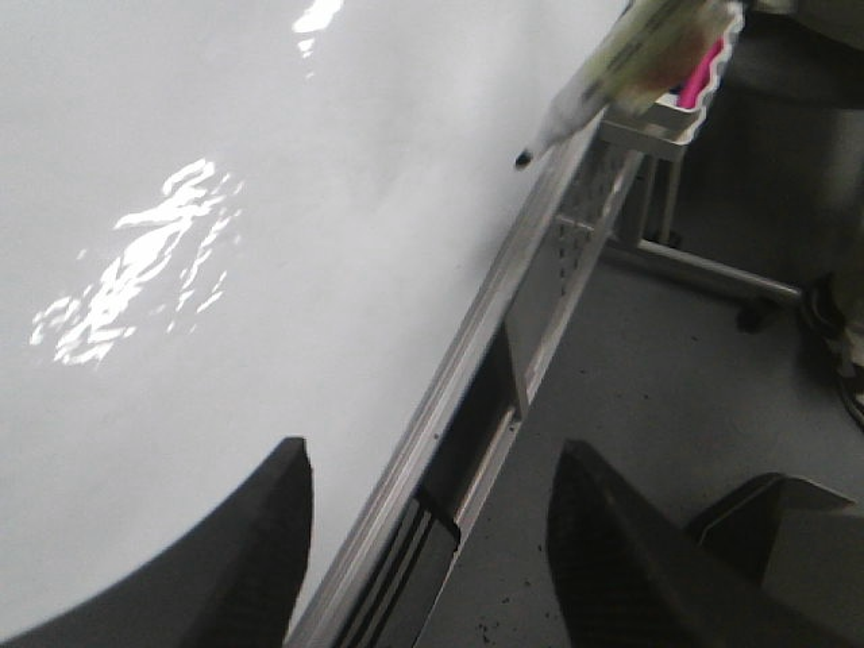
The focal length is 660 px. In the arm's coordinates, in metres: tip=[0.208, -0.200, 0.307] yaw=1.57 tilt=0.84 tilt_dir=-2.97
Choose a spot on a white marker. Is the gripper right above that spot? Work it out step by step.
White marker: at (662, 39)
Going straight down, the gripper lands at: (536, 620)
Offset right in the image ~ 0.064 m
Offset up in the image ~ 0.145 m
Image right, in the arm's axes = (cos(yaw), sin(yaw)) = (cos(1.57), sin(1.57)) = (0.001, 1.000)
Image up, in the arm's axes = (-sin(yaw), cos(yaw)) = (-1.000, 0.001)
Move = offset right * image right + offset up * image up = 0.064 * (0.001, 1.000) + 0.145 * (-1.000, 0.001) = (-0.145, 0.064) m
Target = tip + move = (0.208, -0.200) + (-0.145, 0.064) = (0.063, -0.136) m
Length of the move = sqrt((-0.145)**2 + 0.064**2) = 0.158 m
Lined up (within 0.02 m)? 0.158 >= 0.02, so no
